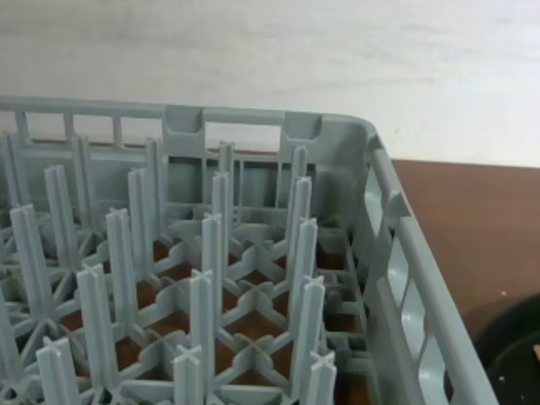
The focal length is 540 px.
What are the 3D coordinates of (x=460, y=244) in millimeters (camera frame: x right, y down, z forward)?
(165, 36, 468)

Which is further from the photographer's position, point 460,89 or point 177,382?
point 460,89

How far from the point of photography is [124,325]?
1.083 feet

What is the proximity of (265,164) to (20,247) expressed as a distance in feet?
0.699

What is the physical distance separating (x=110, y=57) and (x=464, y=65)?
37.4 cm

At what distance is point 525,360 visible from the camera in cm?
33.8

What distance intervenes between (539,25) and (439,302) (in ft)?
1.442

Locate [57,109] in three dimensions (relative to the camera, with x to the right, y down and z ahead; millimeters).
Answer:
(-172, -75, 440)

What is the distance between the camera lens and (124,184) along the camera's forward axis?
459 mm

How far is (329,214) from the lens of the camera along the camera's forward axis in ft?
1.526

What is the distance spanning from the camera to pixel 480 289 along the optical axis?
412 millimetres

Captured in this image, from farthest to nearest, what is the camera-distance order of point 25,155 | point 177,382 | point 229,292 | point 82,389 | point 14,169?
point 25,155 > point 14,169 > point 229,292 > point 82,389 > point 177,382

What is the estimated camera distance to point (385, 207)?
1.065 feet

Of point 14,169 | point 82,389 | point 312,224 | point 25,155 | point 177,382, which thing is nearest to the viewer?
point 177,382

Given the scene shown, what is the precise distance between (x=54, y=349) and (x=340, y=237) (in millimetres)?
274

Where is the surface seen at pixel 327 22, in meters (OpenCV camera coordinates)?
(0.058, -0.182, 0.561)

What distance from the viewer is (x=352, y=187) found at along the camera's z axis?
445 mm

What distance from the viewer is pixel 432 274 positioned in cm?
25.3

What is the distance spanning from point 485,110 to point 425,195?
0.432ft

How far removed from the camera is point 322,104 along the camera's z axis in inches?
23.65

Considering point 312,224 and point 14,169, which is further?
point 14,169

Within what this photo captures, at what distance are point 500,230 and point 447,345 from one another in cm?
31.3

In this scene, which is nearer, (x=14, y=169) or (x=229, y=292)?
(x=229, y=292)
